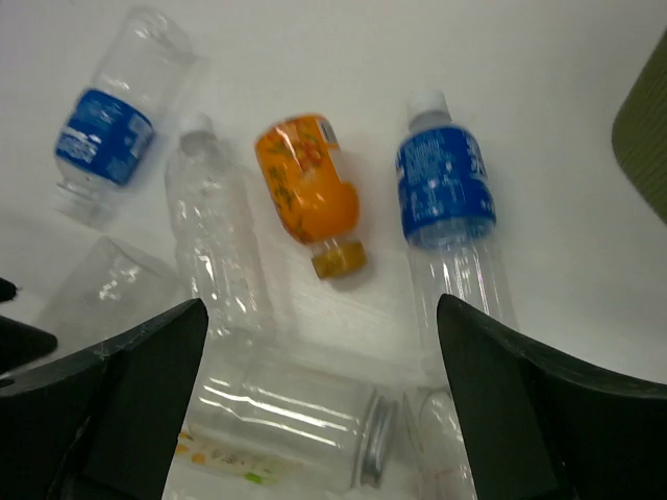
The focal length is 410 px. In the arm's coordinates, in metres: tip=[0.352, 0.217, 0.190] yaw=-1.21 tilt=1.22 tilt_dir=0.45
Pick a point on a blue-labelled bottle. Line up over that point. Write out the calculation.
Blue-labelled bottle: pixel (448, 198)
Going straight down, the gripper lands at: (382, 352)
Error right in the picture ≈ 0.055 m
Error up in the picture ≈ 0.088 m
Picture right, in the arm's axes = (cos(yaw), sin(yaw)) = (cos(-1.21), sin(-1.21)) = (0.353, -0.936)
Picture up, in the arm's axes = (-sin(yaw), cos(yaw)) = (0.936, 0.353)
Move = error right × picture right + error up × picture up = 0.055 × (0.353, -0.936) + 0.088 × (0.936, 0.353) = (0.102, -0.020) m
New position = tip + move = (0.352, 0.217) + (0.102, -0.020) = (0.454, 0.197) m
Length of the move = √(0.102² + (-0.020)²) = 0.104 m
Lined up to begin with (within 0.02 m)? 0.104 ≥ 0.02, so no
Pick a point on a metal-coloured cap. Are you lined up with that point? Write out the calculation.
Metal-coloured cap: pixel (374, 442)
Going straight down, the gripper lands at: (382, 352)
Error right in the picture ≈ 0.000 m
Error up in the picture ≈ -0.056 m
Picture right, in the arm's axes = (cos(yaw), sin(yaw)) = (cos(-1.21), sin(-1.21)) = (0.353, -0.936)
Picture up, in the arm's axes = (-sin(yaw), cos(yaw)) = (0.936, 0.353)
Move = error right × picture right + error up × picture up = 0.000 × (0.353, -0.936) + (-0.056) × (0.936, 0.353) = (-0.052, -0.020) m
New position = tip + move = (0.352, 0.217) + (-0.052, -0.020) = (0.300, 0.197) m
Length of the move = √((-0.052)² + (-0.020)²) = 0.056 m
Lined up (within 0.02 m)? 0.056 ≥ 0.02, so no
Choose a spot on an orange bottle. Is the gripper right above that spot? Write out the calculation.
Orange bottle: pixel (307, 188)
Going straight down, the gripper lands at: (382, 352)
Error right in the picture ≈ -0.039 m
Error up in the picture ≈ 0.108 m
Picture right, in the arm's axes = (cos(yaw), sin(yaw)) = (cos(-1.21), sin(-1.21)) = (0.353, -0.936)
Picture up, in the arm's axes = (-sin(yaw), cos(yaw)) = (0.936, 0.353)
Move = error right × picture right + error up × picture up = -0.039 × (0.353, -0.936) + 0.108 × (0.936, 0.353) = (0.087, 0.075) m
New position = tip + move = (0.352, 0.217) + (0.087, 0.075) = (0.439, 0.292) m
Length of the move = √(0.087² + 0.075²) = 0.115 m
Lined up (within 0.02 m)? 0.115 ≥ 0.02, so no
